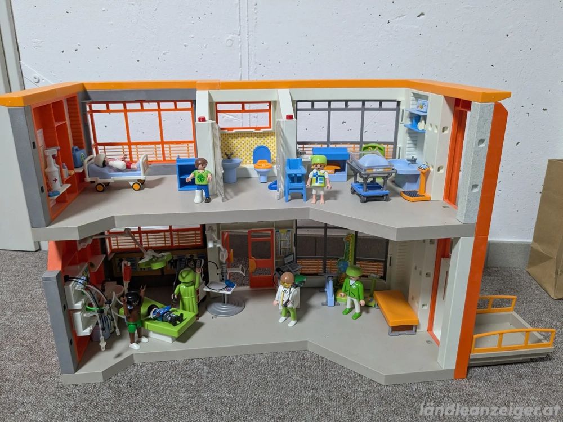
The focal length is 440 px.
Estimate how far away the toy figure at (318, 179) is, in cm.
50.2
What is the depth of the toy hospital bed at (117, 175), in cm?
56.1
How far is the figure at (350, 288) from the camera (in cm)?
58.6
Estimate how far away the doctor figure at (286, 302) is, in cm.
57.2
